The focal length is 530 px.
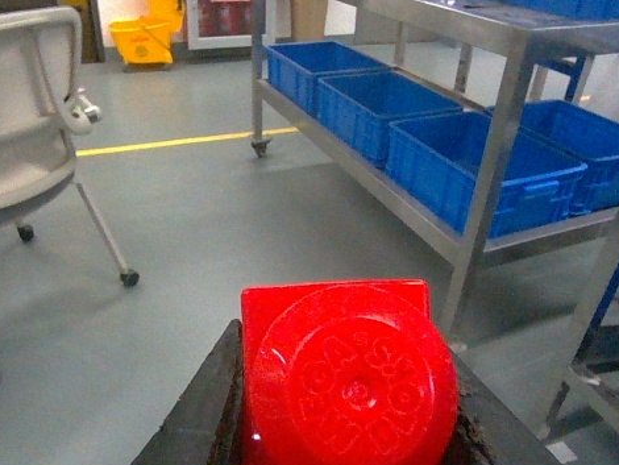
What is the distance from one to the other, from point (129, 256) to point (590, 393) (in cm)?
142.3

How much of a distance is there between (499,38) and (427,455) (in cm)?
111.8

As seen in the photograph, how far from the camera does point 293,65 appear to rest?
2044mm

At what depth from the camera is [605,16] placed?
3.818ft

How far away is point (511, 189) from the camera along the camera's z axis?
4.097 ft

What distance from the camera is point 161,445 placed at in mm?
66

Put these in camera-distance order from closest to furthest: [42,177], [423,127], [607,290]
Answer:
[607,290]
[42,177]
[423,127]

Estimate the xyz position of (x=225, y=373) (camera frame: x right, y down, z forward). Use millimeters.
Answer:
(-13, 21, 78)

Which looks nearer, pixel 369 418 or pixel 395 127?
pixel 369 418

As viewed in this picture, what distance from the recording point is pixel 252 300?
8.6 cm

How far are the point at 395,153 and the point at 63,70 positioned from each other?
901mm

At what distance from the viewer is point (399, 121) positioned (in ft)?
5.14

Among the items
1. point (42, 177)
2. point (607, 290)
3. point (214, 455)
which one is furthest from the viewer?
point (42, 177)

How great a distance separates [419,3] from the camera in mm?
1261

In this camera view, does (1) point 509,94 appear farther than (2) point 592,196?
No

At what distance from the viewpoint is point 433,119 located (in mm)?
1618

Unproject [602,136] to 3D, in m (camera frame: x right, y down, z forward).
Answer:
(0.898, -0.297, 1.675)

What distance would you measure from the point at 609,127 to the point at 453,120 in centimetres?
46.9

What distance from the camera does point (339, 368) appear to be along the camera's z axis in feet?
0.24

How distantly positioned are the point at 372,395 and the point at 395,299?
15 millimetres

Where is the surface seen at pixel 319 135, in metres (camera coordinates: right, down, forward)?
(0.029, -0.346, 1.886)

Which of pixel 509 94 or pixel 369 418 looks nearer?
pixel 369 418

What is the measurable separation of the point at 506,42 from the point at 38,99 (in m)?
1.03
